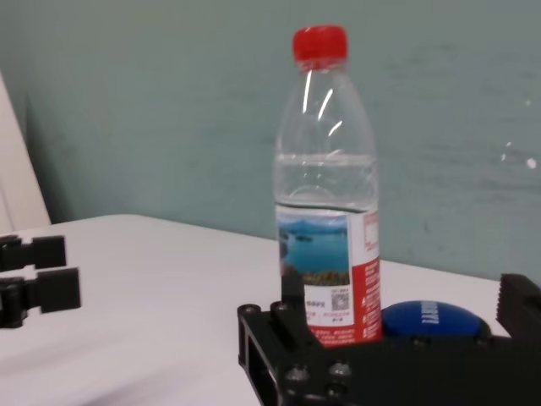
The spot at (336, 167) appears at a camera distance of 0.286 meters.
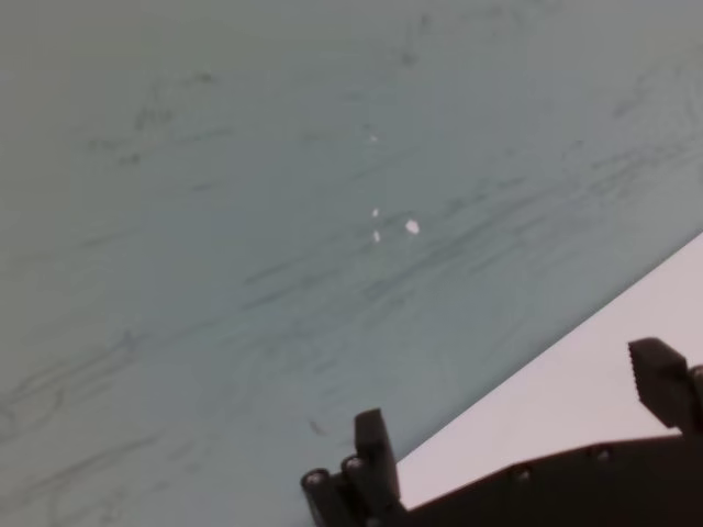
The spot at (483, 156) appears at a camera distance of 0.428 meters.
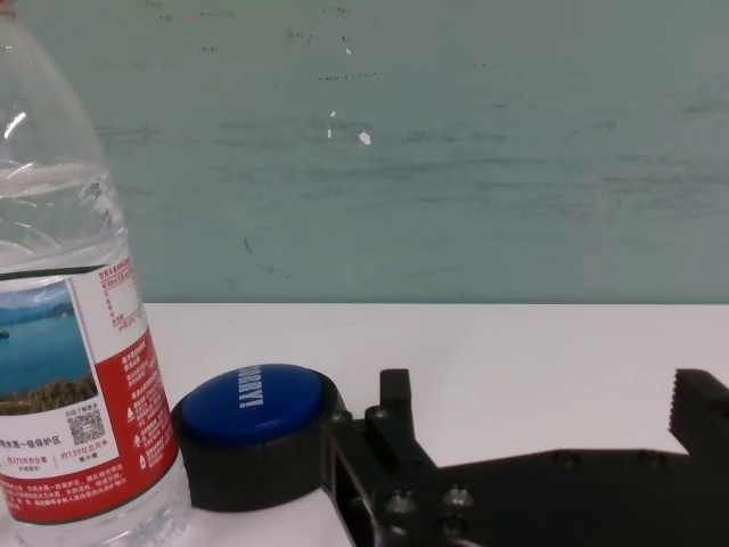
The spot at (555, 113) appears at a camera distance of 0.446 meters.
